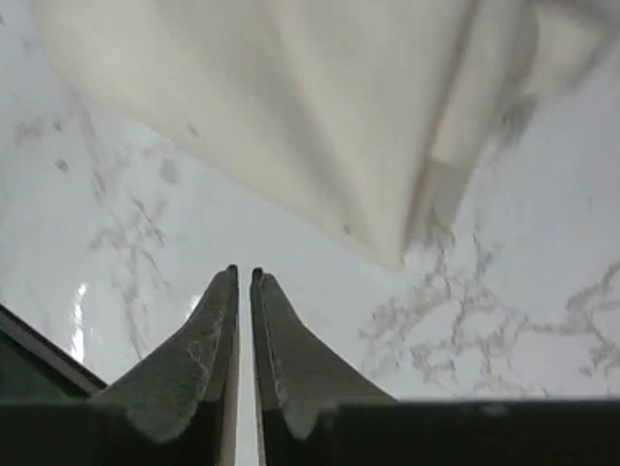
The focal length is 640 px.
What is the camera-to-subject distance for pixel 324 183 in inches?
10.44

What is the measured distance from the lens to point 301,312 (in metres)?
0.317

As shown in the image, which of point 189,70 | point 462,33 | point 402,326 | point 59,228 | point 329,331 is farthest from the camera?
point 59,228

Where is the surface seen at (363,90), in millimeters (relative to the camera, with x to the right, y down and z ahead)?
(20, -53, 237)

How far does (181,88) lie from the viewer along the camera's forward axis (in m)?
0.267

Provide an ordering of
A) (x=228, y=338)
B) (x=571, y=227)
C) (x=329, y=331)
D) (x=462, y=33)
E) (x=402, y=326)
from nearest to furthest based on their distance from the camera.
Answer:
(x=228, y=338), (x=462, y=33), (x=571, y=227), (x=402, y=326), (x=329, y=331)

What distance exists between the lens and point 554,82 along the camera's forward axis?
22.7 centimetres

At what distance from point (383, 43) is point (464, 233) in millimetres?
84

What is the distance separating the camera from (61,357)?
449 mm

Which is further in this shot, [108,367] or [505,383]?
[108,367]

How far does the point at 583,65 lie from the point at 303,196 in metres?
0.117

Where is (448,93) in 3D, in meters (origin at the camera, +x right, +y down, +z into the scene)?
(0.048, -0.049, 0.227)

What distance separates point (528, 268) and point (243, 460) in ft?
0.558

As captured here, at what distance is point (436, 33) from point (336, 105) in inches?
1.85

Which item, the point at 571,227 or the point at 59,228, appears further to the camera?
the point at 59,228

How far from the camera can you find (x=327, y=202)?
0.272m

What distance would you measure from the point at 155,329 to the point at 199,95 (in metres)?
0.171

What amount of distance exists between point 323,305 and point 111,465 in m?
0.278

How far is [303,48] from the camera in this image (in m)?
0.241

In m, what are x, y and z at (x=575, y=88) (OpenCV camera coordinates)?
(0.091, -0.050, 0.226)

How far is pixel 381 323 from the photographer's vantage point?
11.59 inches

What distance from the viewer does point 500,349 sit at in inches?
10.57

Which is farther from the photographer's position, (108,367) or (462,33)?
(108,367)
